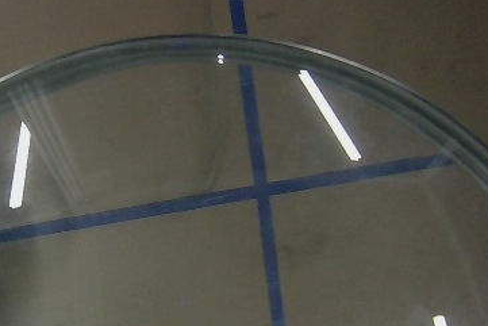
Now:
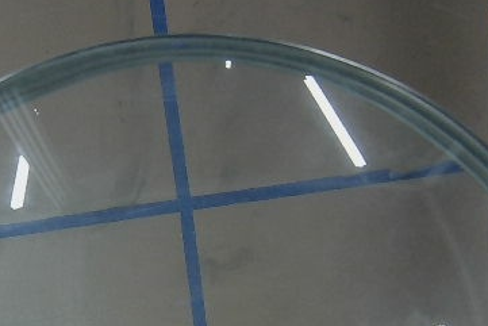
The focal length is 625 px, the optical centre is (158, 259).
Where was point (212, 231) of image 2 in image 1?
[290, 217]
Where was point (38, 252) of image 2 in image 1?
[114, 242]
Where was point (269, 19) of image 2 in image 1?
out of view
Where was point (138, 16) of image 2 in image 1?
[214, 1]
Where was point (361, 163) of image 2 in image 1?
hidden
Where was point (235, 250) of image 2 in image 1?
[313, 236]
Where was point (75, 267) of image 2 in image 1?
[150, 256]
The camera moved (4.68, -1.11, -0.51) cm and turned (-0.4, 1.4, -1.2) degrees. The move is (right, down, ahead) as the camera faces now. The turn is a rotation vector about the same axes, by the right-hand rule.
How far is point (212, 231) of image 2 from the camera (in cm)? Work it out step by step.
In image 1: (290, 217)
Lens distortion: small
With the camera's turn undone = (290, 217) rotated by (0.4, -1.4, 1.2) degrees = (275, 215)
Shift in x = 275 - 212 = 63 px
Pixels from centre = 275 - 158 = 117 px
Depth = (focal length * move right - pixels from centre * move ahead) / shift = (625 * 4.68 - 117 * (-0.51)) / 63 = (2925 - (-59.67)) / 63 = 2984.67 / 63 = 47.4 cm
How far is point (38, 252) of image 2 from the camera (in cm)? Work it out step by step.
In image 1: (114, 242)
Lens distortion: small
With the camera's turn undone = (114, 242) rotated by (0.4, -1.4, 1.2) degrees = (99, 237)
Shift in x = 99 - 38 = 61 px
Pixels from centre = 99 - 158 = -59 px
Depth = (focal length * move right - pixels from centre * move ahead) / shift = (625 * 4.68 - (-59) * (-0.51)) / 61 = (2925 - 30.09) / 61 = 2894.91 / 61 = 47.5 cm
